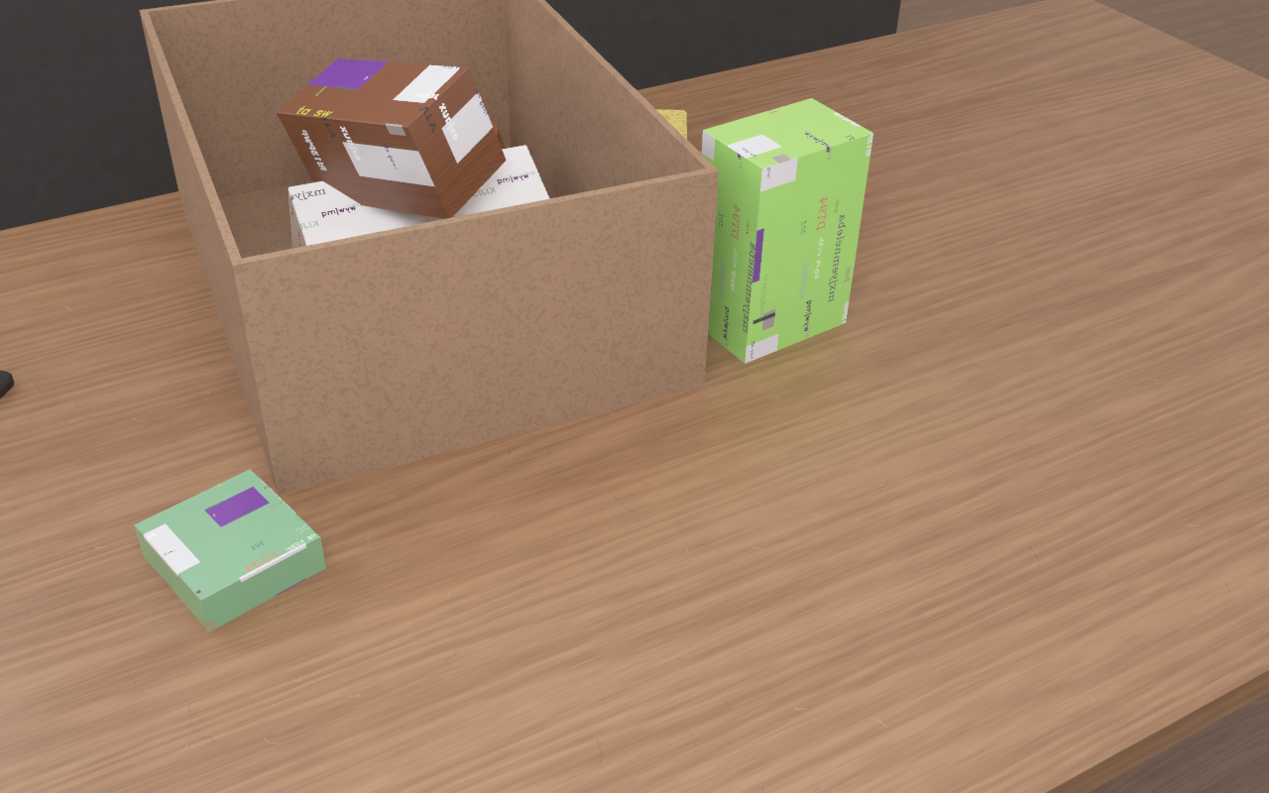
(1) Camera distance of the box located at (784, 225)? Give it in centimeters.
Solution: about 88.6 cm
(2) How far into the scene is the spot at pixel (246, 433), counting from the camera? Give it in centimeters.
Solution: about 86.7 cm
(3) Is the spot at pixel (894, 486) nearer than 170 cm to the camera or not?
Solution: yes
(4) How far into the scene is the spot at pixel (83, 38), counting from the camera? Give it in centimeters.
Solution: about 132.6 cm
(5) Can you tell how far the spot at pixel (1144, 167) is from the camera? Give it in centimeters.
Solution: about 119.9 cm
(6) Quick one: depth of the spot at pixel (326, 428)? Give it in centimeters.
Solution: about 80.6 cm
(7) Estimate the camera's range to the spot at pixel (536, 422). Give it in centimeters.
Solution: about 87.4 cm
